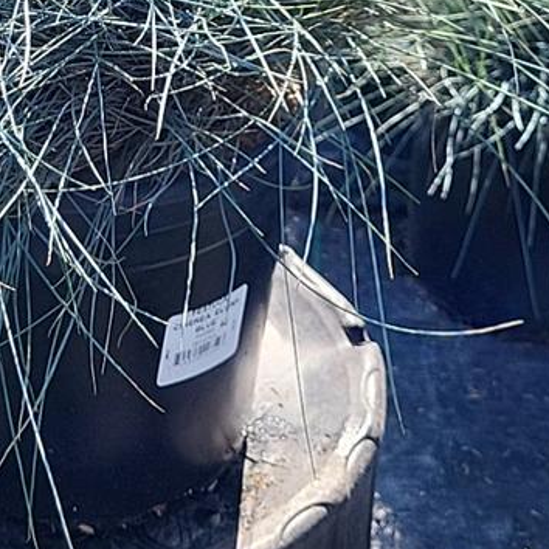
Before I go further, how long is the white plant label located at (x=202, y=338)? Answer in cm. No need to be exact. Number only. 5
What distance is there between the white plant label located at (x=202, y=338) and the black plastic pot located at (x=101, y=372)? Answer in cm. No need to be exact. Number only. 4
